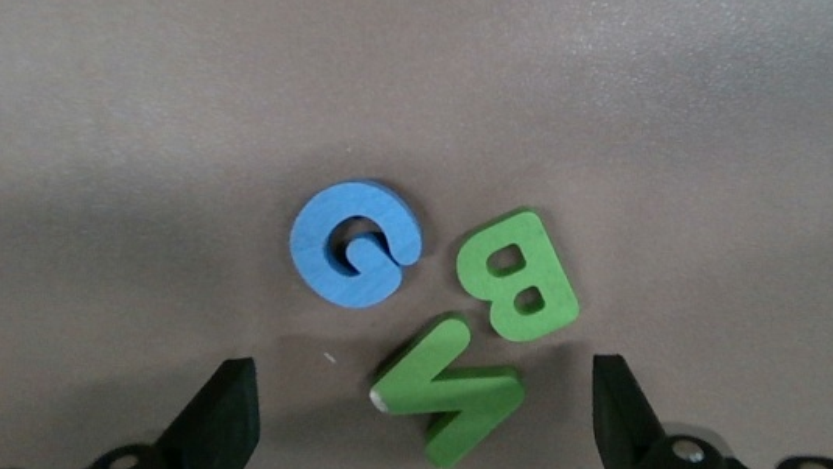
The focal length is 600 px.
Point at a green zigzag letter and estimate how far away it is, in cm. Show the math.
Location: (477, 398)
Edges: (406, 349), (490, 432)
Size in pixels = sqrt((490 - 406)^2 + (432 - 349)^2) = 118 px
Real size: about 3.1 cm
Depth = focal length * real size / size in pixels = 600 * 3.1 / 118 = 15.8 cm
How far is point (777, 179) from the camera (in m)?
0.16
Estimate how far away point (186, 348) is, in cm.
16.0
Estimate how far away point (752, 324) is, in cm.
16.1
